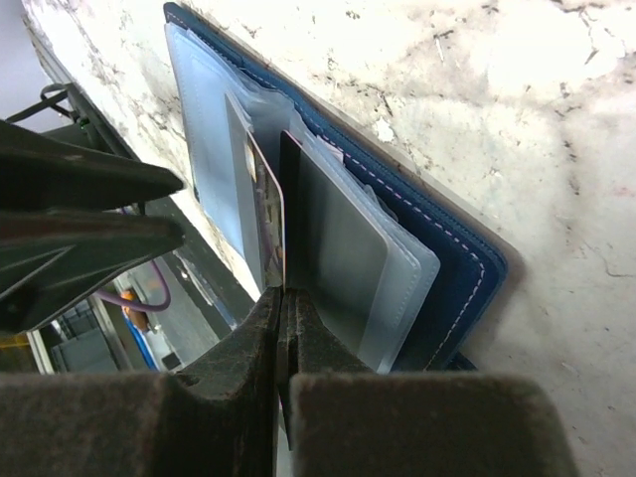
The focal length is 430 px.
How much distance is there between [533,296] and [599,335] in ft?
0.045

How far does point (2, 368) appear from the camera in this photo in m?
2.169

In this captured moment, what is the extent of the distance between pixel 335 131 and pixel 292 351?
0.060 meters

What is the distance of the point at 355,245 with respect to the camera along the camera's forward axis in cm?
11.7

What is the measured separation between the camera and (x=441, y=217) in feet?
0.321

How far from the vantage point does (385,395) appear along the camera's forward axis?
3.3 cm

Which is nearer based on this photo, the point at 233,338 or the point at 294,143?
the point at 233,338

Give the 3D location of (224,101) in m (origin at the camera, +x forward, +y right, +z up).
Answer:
(0.144, -0.032, 0.046)

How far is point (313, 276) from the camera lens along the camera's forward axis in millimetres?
142

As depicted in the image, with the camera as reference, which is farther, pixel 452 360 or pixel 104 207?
pixel 104 207

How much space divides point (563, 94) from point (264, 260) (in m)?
0.113

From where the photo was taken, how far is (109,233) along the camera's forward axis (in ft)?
0.472

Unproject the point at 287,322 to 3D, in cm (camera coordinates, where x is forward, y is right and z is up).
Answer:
(10.8, -0.8, -2.1)

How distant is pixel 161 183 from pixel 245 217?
3.5 cm

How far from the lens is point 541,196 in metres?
0.080

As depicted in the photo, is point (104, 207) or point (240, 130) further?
point (104, 207)

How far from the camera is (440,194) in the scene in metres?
0.100

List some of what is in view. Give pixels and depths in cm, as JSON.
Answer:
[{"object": "card holder", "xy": [458, 249], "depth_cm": 9.6}]
